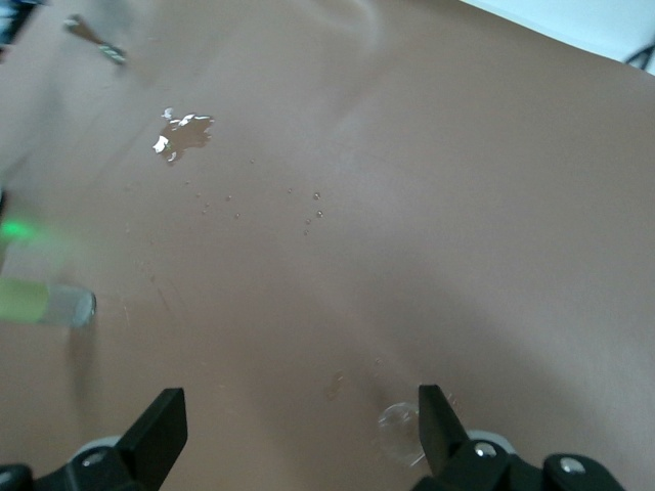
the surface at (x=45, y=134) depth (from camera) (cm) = 109.5
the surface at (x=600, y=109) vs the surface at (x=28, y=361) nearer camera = surface at (x=600, y=109)
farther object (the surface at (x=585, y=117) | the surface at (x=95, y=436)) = surface at (x=95, y=436)
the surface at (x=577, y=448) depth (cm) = 34.4
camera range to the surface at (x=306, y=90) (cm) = 63.7
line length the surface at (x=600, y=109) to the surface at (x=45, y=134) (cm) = 128.8
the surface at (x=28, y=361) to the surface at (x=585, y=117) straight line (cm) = 103.7
